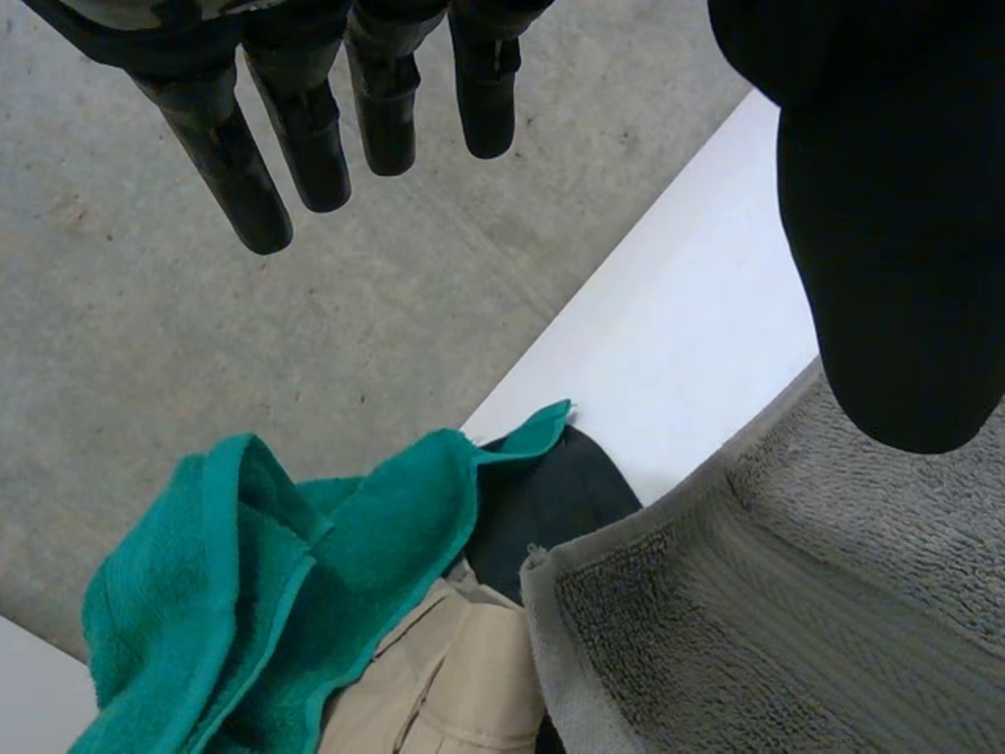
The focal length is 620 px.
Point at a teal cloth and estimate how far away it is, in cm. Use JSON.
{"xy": [253, 596], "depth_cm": 29.2}
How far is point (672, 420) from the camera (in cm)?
34.9
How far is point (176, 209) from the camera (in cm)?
57.9
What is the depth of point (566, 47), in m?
0.678
